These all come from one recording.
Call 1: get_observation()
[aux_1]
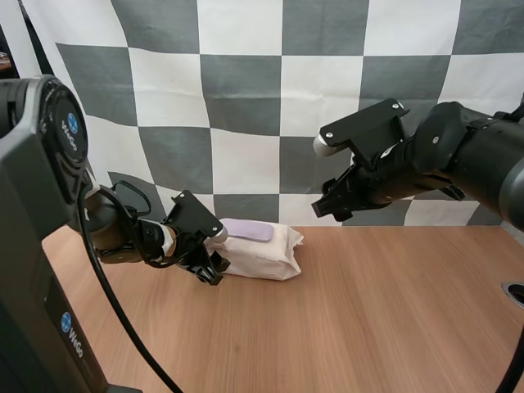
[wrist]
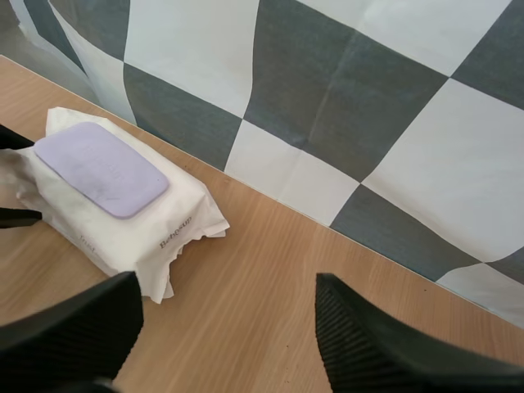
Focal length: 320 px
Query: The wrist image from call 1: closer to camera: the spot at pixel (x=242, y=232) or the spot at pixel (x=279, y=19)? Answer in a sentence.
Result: In the comparison between the spot at pixel (x=242, y=232) and the spot at pixel (x=279, y=19), the closer to the camera is the spot at pixel (x=279, y=19).
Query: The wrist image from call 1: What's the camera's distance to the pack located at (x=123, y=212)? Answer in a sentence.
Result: From the lens, the pack located at (x=123, y=212) is about 27.1 centimeters away.
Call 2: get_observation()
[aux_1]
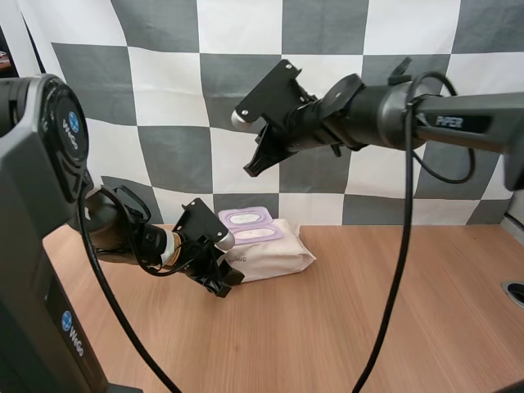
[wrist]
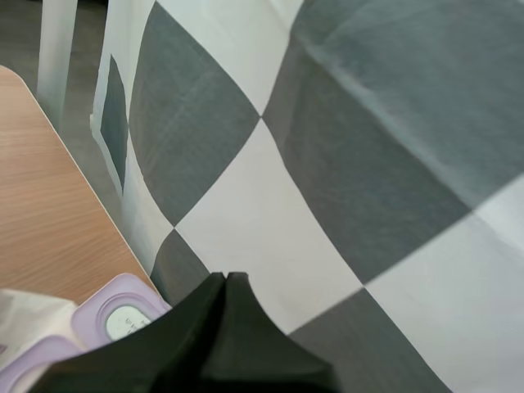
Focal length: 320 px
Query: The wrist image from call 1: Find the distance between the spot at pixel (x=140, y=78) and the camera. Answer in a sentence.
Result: In camera coordinates, the spot at pixel (x=140, y=78) has a depth of 38.1 centimeters.
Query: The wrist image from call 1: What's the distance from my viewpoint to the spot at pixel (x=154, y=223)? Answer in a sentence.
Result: The z-distance from the camera to the spot at pixel (x=154, y=223) is 28.2 centimeters.
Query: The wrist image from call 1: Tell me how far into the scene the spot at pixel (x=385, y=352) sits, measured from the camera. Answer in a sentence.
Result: By my estimate, the spot at pixel (x=385, y=352) is 6.4 centimeters from the camera.
